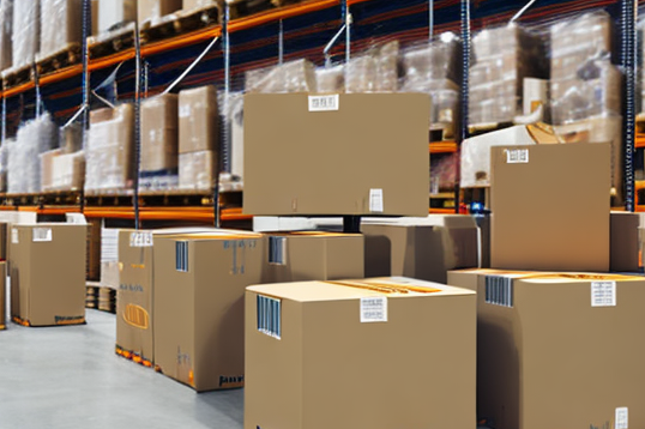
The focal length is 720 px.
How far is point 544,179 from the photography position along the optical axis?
2557 mm

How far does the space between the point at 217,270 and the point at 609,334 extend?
4.74 feet

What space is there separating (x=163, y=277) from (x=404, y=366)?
1436 mm

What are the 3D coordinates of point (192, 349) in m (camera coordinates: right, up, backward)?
(-0.51, -0.53, -2.88)

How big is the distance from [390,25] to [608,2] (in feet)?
4.04

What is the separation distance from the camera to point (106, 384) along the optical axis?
120 inches

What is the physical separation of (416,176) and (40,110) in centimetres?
524

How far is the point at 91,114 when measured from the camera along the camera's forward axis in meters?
5.75

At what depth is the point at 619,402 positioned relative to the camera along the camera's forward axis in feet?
7.47

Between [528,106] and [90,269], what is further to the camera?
[90,269]

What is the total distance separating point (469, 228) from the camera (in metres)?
2.97

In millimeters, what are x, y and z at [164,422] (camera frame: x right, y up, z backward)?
(-533, -703, -2477)

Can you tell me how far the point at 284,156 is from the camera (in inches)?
105

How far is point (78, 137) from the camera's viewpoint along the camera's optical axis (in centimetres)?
639

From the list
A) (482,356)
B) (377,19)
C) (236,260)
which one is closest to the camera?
(482,356)

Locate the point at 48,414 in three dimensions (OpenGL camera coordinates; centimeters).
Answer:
(-96, -70, -257)

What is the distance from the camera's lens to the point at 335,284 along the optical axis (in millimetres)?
2350

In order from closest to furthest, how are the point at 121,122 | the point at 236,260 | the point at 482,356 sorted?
the point at 482,356 → the point at 236,260 → the point at 121,122

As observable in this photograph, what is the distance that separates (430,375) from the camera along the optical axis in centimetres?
206

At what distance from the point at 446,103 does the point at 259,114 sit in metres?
1.23

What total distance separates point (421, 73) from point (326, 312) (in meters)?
2.04

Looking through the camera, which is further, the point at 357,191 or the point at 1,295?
the point at 1,295
